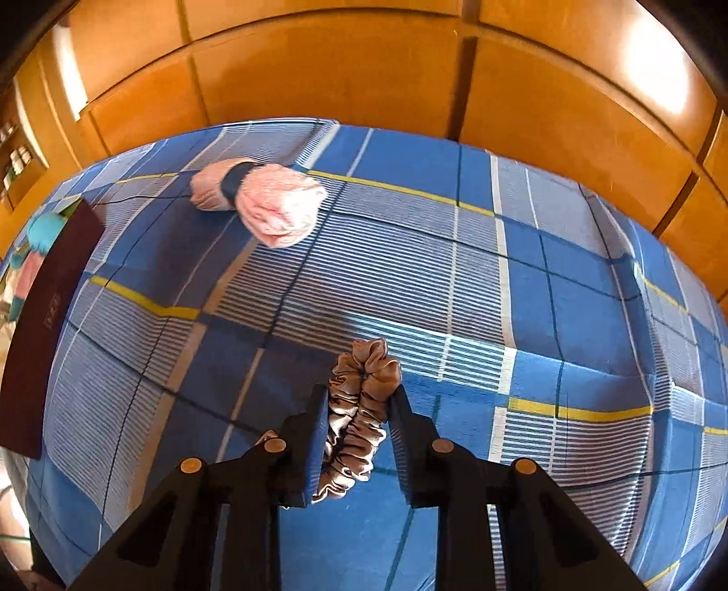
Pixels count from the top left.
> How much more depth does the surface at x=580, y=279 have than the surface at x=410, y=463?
by 10.1 centimetres
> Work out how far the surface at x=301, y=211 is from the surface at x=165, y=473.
Straight line: 16.9 centimetres.
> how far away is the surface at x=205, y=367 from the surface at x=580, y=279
Best guess: 27.6 centimetres.
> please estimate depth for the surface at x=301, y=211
That's 15.7 centimetres.
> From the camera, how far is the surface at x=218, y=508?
Close to 6.0 centimetres.
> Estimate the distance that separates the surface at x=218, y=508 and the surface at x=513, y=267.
Roughly 21.3 centimetres.
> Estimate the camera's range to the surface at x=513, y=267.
Somewhere near 17.7 centimetres.
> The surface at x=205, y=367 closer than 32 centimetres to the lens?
yes
